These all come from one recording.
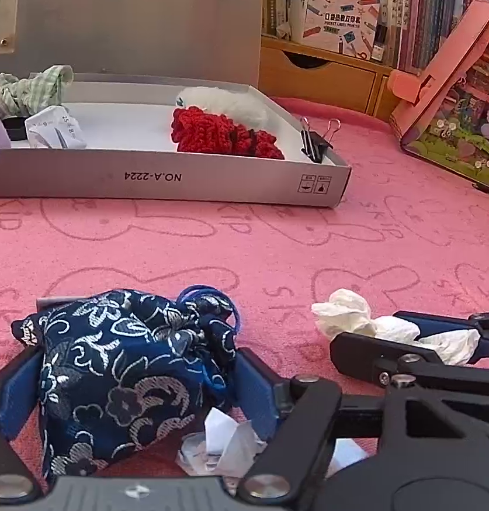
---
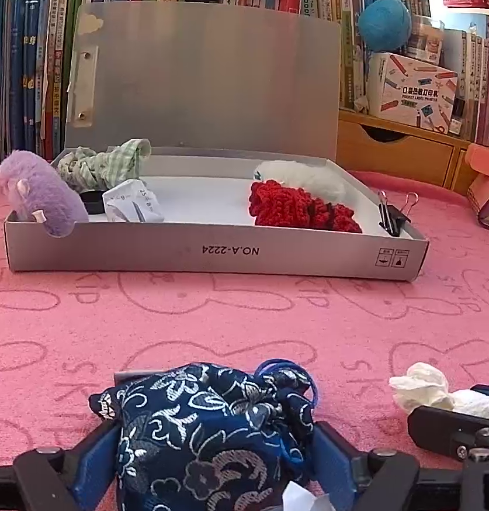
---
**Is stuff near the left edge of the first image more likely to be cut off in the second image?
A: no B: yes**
A

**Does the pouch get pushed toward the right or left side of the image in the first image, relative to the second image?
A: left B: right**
A

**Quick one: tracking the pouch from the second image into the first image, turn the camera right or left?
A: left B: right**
A

